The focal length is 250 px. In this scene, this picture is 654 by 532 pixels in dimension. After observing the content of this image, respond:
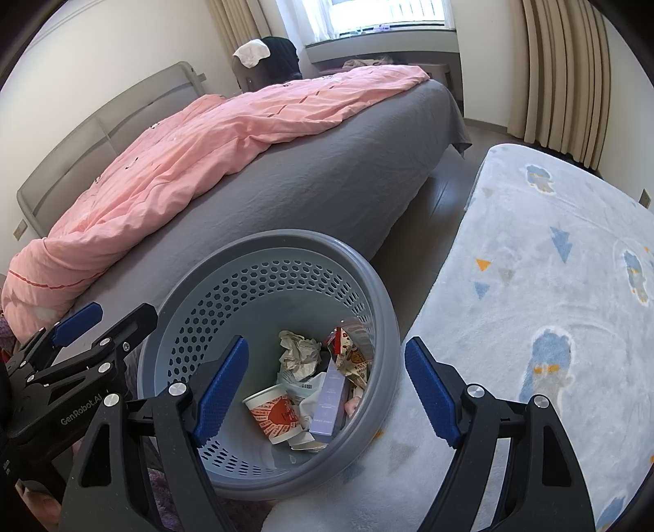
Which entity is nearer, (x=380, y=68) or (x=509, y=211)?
(x=509, y=211)

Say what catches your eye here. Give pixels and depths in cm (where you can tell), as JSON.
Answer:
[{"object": "snack wrapper", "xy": [351, 360], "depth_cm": 33.7}, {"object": "pale blue blanket", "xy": [551, 287]}]

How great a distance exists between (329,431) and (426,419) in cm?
19.0

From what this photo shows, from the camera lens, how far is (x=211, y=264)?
0.282 m

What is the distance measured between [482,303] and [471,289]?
16 mm

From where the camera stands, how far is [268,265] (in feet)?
0.993

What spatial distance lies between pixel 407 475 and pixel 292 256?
0.794 feet

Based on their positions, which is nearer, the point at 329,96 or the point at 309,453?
the point at 309,453

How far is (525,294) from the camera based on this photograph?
0.565 ft

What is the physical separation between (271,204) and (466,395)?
33.8cm

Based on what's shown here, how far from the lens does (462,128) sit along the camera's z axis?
0.751 meters

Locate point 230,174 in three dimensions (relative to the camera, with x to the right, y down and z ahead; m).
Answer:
(-0.163, -0.167, 0.375)

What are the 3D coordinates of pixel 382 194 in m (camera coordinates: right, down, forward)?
(0.122, -0.176, 0.525)

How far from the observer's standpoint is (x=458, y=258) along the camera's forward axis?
21.5 cm

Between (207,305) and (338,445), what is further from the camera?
(207,305)

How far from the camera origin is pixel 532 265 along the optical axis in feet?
0.610

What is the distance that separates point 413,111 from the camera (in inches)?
21.46

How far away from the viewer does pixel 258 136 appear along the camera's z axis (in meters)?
0.382
